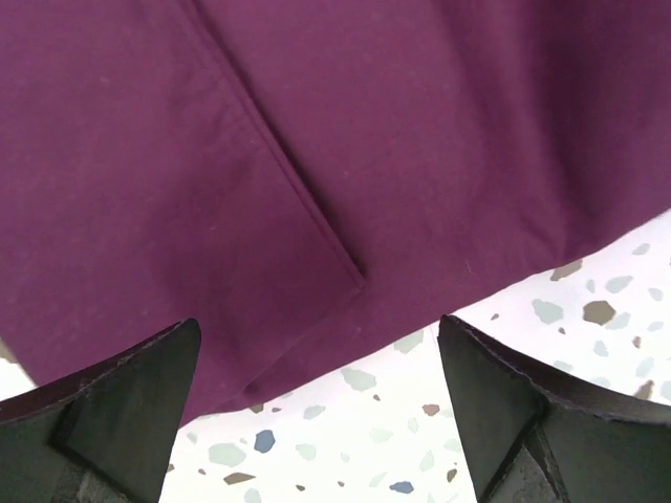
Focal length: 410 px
From where this photo was taken, how far away is the surface at (30,461) in mm? Digits only.
=> 66
Depth-wise, the surface at (582,471) or the surface at (22,99): which comes first?
=> surface at (582,471)
Which one's further back, the surface at (496,424) or the surface at (360,87)?
=> surface at (360,87)
Of the surface at (3,269) and the surface at (546,466), which lies nearer to the camera?
=> surface at (546,466)
How far is it from the surface at (496,424) over to the surface at (546,466) in mm? Digits only.
=> 23
Checking: how far is the surface at (22,99) from the surface at (30,461) in mm? Digits only.
=> 150
